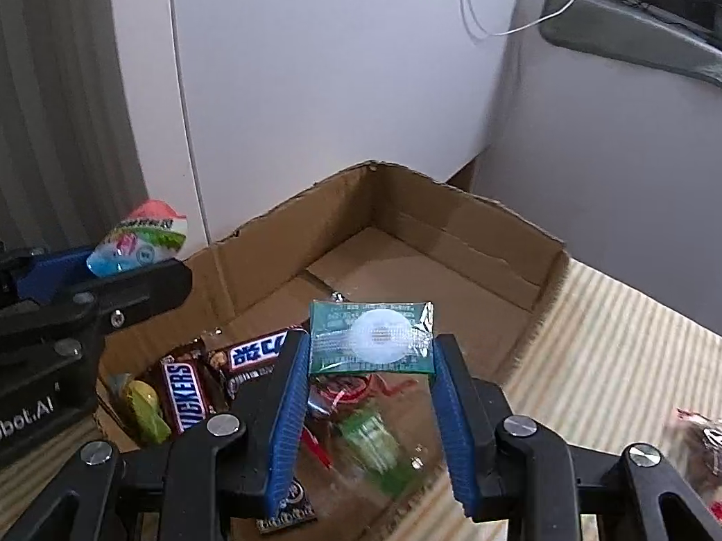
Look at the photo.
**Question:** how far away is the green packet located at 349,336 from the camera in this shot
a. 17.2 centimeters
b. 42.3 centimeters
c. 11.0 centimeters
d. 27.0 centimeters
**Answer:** c.

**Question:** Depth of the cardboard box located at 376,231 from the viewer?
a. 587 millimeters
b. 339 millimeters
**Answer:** b.

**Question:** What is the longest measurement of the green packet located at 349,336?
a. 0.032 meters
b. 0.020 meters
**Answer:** a.

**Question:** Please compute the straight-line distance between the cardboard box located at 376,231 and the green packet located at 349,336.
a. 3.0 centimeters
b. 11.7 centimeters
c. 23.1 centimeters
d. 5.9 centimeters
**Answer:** c.

